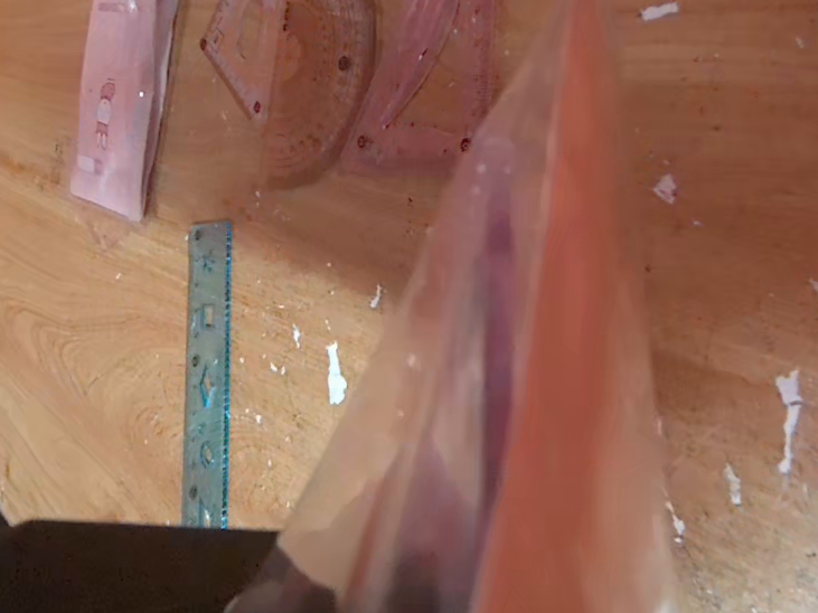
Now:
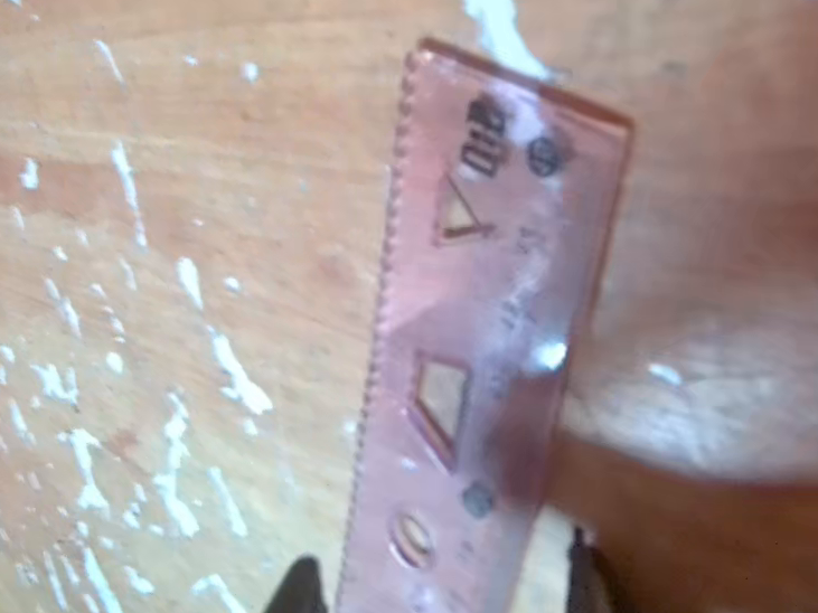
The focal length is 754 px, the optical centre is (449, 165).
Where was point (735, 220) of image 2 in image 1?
out of view
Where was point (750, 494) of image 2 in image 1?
out of view
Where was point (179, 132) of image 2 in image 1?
out of view
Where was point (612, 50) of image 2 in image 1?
out of view
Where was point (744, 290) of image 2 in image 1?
out of view
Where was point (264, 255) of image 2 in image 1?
out of view
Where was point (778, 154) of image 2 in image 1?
out of view
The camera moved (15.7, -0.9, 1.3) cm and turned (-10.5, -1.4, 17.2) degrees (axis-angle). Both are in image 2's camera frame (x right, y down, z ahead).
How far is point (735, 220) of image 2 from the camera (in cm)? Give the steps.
In image 1: out of view, so can't triangulate
Depth ≈ 7.4 cm
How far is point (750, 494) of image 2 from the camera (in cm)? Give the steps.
In image 1: out of view, so can't triangulate
Depth ≈ 8.0 cm
